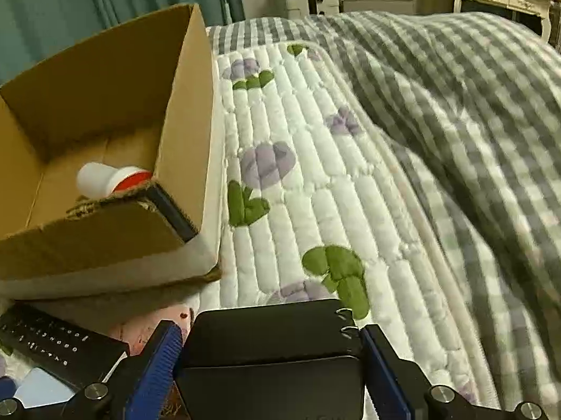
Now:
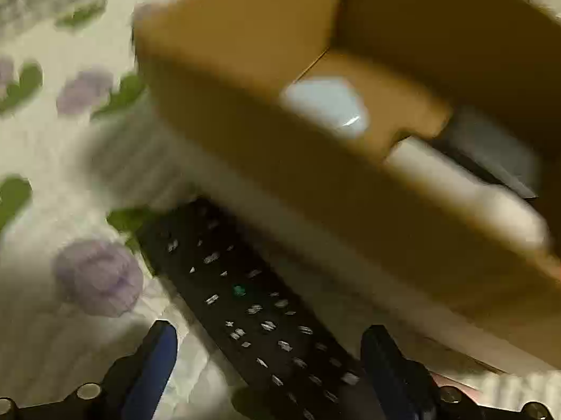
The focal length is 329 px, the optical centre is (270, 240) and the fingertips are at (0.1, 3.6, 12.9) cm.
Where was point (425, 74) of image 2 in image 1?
[102, 129]
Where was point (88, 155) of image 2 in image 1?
out of view
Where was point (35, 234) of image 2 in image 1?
out of view
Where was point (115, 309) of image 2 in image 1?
out of view
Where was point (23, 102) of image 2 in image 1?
out of view
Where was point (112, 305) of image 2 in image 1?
out of view
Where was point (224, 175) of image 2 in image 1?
[8, 284]
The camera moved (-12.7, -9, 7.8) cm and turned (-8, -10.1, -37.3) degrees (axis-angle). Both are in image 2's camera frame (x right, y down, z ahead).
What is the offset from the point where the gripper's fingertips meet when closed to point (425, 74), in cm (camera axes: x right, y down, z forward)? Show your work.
Same point in image 1: (102, 129)
Lens distortion: too large to triangulate
Depth by eye ~ 21.2 cm
Right of the camera ~ 12.1 cm
Down from the camera ~ -13.0 cm
Offset = (right, down, depth) - fingertips = (12.1, -13.0, 21.2) - (0.1, 3.6, 12.9) = (12.0, -16.6, 8.3) cm
If I closed now, would that point be between the fingertips? no
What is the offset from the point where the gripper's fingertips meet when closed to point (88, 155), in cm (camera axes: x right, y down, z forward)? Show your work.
Same point in image 1: out of view, so can't triangulate
Depth by eye ~ 17.2 cm
Right of the camera ~ -11.0 cm
Down from the camera ~ -5.2 cm
Offset = (right, down, depth) - fingertips = (-11.0, -5.2, 17.2) - (0.1, 3.6, 12.9) = (-11.1, -8.8, 4.3) cm
If I closed now, would that point be between the fingertips? no
